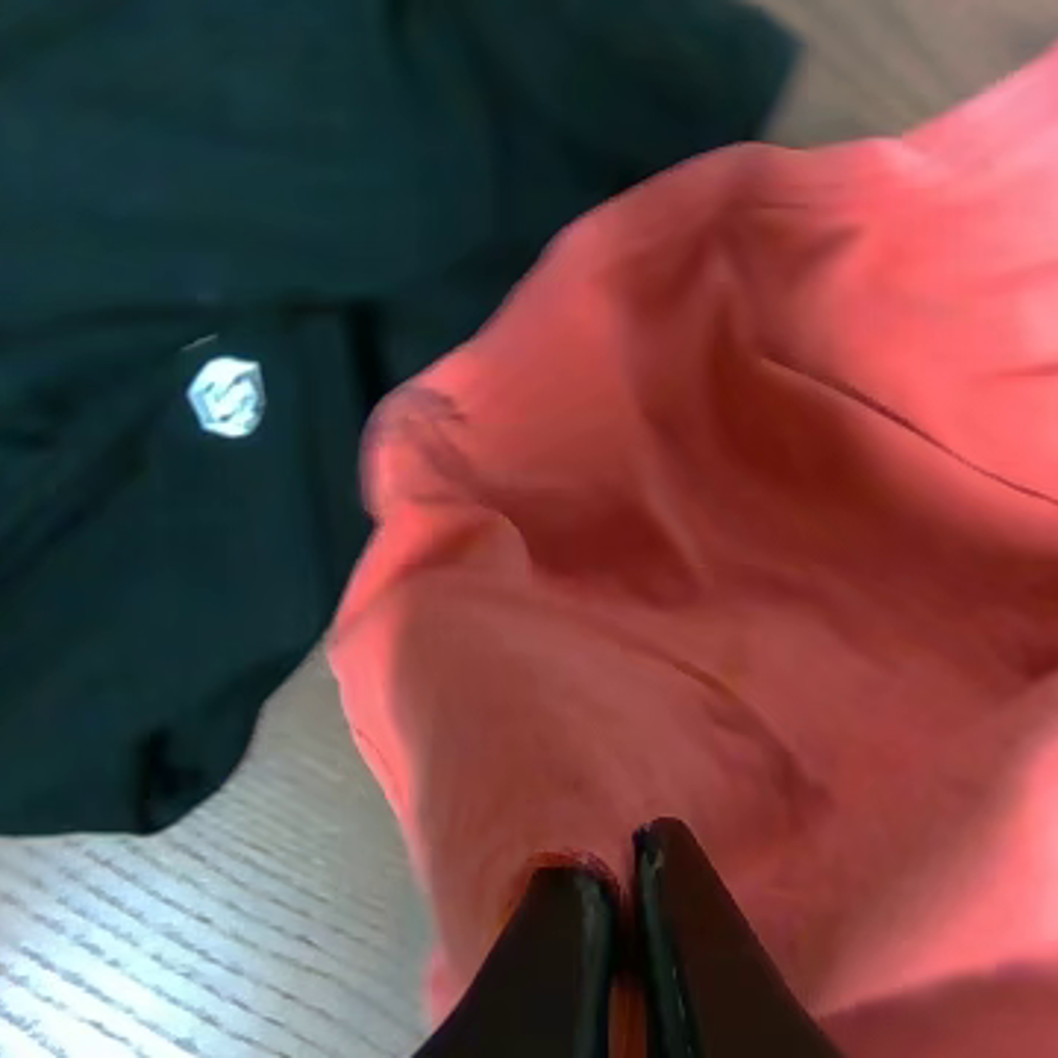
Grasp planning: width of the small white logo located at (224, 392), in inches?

My estimate is 0.7 in.

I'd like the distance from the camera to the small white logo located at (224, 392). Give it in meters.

About 0.233 m from the camera.

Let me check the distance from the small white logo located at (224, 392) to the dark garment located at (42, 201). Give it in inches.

approx 3.3 in

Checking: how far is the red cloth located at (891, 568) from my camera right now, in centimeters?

28.4 cm.

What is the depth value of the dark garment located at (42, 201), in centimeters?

It's 25.5 cm away.

